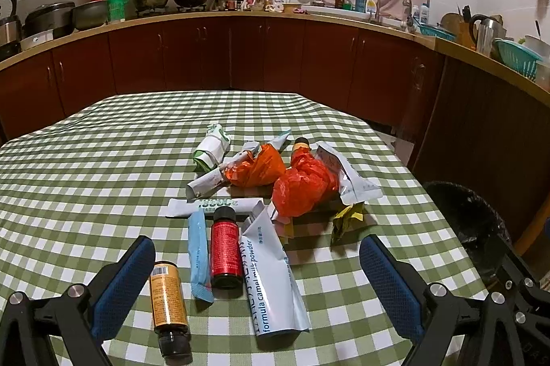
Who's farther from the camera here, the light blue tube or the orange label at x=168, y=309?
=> light blue tube
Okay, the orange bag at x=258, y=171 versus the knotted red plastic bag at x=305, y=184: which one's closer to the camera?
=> knotted red plastic bag
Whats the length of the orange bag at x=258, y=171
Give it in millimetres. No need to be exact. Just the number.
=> 56
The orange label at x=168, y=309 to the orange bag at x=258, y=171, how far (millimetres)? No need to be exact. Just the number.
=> 155
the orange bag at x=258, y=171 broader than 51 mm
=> Nope
